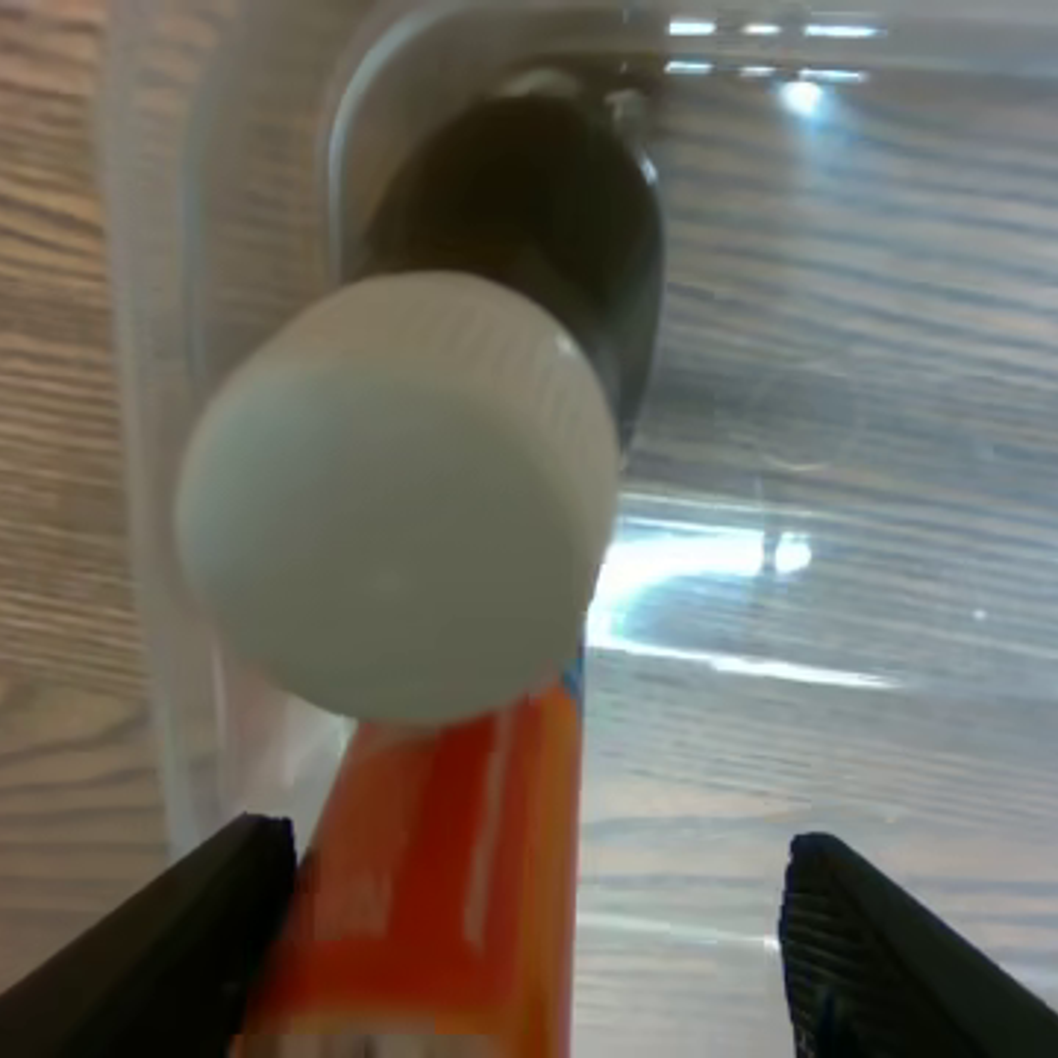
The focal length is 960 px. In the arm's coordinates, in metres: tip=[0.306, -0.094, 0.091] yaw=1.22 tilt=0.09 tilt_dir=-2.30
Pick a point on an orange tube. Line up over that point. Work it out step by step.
Orange tube: at (456, 853)
Spot straight below the gripper: (544, 711)
Error right in the picture: about -0.005 m
Error up in the picture: about 0.011 m, after correcting for the viewing angle (in raw pixels, the point is below the landing spot)
Picture right, in the arm's axes = (cos(yaw), sin(yaw)) = (cos(1.22), sin(1.22)) = (0.344, 0.939)
Picture up, in the arm's axes = (-sin(yaw), cos(yaw)) = (-0.939, 0.344)
Move = error right * picture right + error up * picture up = -0.005 * (0.344, 0.939) + 0.011 * (-0.939, 0.344) = (-0.012, -0.001) m
Target = tip + move = (0.306, -0.094) + (-0.012, -0.001) = (0.294, -0.095) m
Length of the move = sqrt((-0.012)^2 + (-0.001)^2) = 0.012 m
Lined up before moving (within 0.02 m)? 0.012 < 0.02, so yes
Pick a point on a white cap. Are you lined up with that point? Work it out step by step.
White cap: at (398, 492)
Spot straight below the gripper: (544, 711)
Error right in the picture: about -0.005 m
Error up in the picture: about 0.049 m
Picture right, in the arm's axes = (cos(yaw), sin(yaw)) = (cos(1.22), sin(1.22)) = (0.344, 0.939)
Picture up, in the arm's axes = (-sin(yaw), cos(yaw)) = (-0.939, 0.344)
Move = error right * picture right + error up * picture up = -0.005 * (0.344, 0.939) + 0.049 * (-0.939, 0.344) = (-0.048, 0.012) m
Target = tip + move = (0.306, -0.094) + (-0.048, 0.012) = (0.258, -0.082) m
Length of the move = sqrt((-0.048)^2 + 0.012^2) = 0.049 m
Lined up (within 0.02 m)? 0.049 >= 0.02, so no
